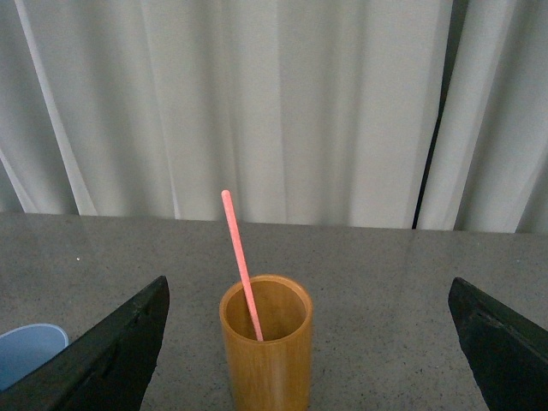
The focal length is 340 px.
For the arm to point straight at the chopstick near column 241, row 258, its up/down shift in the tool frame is 12.0 centimeters down.
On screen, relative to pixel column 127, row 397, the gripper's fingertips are higher.
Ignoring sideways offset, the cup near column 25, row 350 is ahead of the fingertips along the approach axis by 12.0 centimeters.
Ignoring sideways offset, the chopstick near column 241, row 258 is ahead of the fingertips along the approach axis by 16.7 centimeters.
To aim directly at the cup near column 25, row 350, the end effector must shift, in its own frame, down.
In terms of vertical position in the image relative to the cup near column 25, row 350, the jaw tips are further up.
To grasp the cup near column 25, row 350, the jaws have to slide left.
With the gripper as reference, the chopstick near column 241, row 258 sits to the left.
